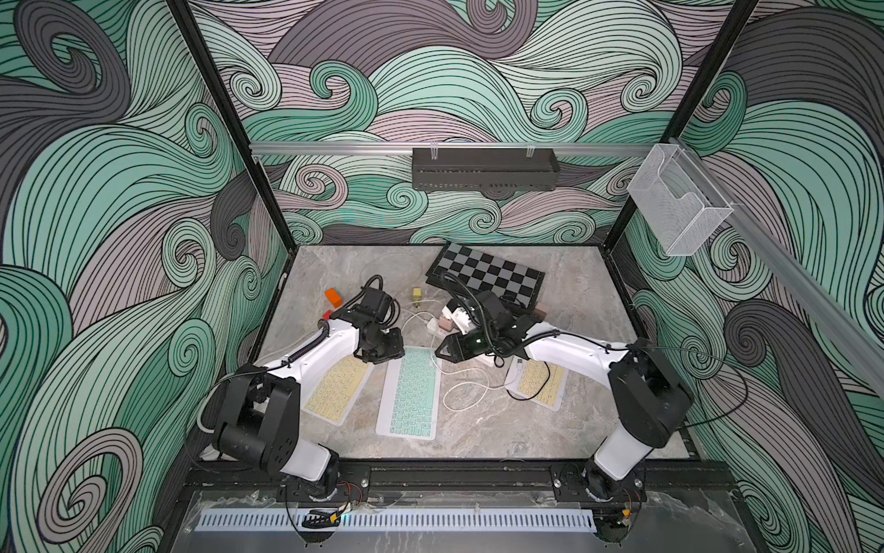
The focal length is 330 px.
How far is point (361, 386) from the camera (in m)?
0.90
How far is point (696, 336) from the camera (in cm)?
87.6
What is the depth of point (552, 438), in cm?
81.8
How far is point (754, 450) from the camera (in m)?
0.72
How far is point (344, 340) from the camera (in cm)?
58.5
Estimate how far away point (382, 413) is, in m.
0.85
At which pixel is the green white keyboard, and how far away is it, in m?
(409, 408), 0.855 m
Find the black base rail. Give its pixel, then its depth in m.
(668, 478), 0.777 m
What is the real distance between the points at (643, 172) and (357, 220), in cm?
91.5
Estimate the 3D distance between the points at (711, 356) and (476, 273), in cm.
64.6
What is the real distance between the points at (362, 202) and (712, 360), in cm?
109.0
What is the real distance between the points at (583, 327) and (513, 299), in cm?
22.9
